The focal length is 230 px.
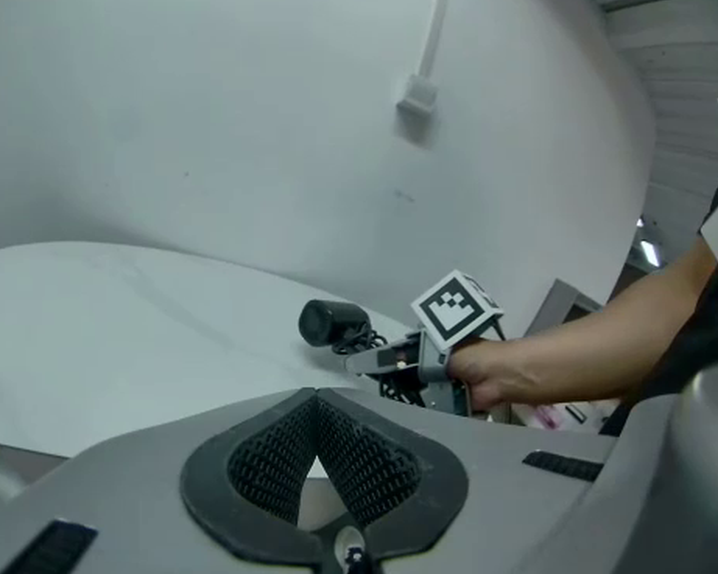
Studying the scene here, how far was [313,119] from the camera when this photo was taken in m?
0.50

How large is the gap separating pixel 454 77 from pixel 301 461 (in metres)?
0.86

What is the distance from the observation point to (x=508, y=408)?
10.19 inches

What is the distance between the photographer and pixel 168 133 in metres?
0.40

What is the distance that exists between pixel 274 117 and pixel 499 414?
28.06 inches

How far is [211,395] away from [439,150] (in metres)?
0.77

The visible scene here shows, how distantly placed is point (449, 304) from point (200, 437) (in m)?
0.25

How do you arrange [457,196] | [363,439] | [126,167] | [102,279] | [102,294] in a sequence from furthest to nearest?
[457,196] → [126,167] → [102,279] → [102,294] → [363,439]

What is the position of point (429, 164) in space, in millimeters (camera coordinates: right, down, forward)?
(209, -344, 626)

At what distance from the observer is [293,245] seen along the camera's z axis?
2.046ft

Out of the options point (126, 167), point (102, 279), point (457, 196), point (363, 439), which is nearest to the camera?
point (363, 439)

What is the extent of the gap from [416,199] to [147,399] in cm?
73.8

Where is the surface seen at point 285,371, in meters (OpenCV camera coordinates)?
(-0.112, 0.135, 0.348)

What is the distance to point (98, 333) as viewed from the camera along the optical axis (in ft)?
0.72

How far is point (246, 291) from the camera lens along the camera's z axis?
0.51 metres

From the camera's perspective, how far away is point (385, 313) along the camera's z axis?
80.6cm

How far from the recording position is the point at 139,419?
0.17 metres

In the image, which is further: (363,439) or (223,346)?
(223,346)

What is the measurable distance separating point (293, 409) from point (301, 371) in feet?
0.97

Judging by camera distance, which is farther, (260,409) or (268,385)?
(268,385)

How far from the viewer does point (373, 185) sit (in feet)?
2.01

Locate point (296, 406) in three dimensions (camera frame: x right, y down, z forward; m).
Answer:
(-0.024, 0.050, 0.088)

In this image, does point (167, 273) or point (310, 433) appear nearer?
point (310, 433)
